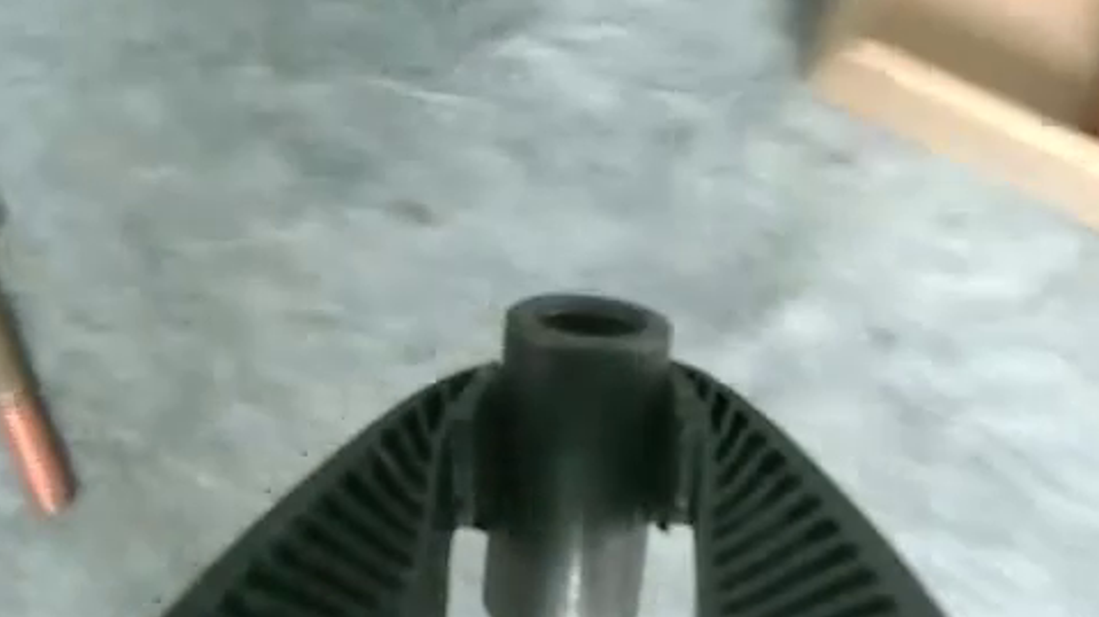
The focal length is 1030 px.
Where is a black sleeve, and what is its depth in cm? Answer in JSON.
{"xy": [574, 512], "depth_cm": 11.3}
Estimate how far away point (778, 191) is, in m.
0.241
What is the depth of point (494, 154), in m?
0.239
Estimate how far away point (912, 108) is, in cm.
21.6
